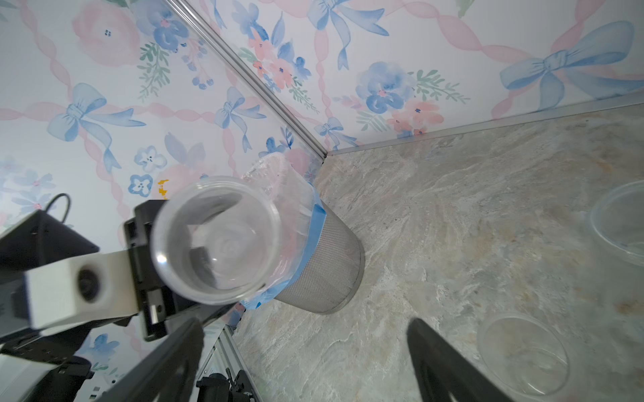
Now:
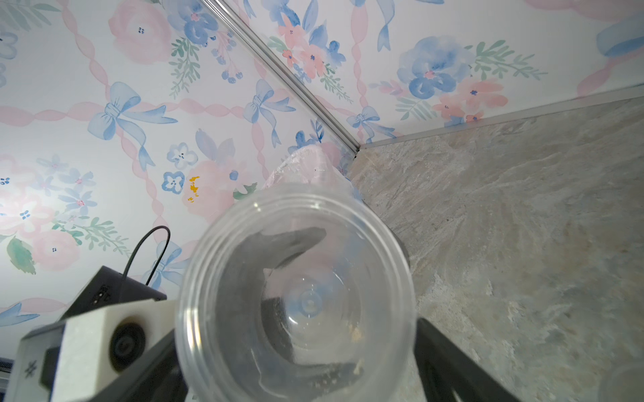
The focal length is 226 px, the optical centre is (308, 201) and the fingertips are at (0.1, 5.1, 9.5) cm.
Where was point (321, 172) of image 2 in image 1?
[283, 177]
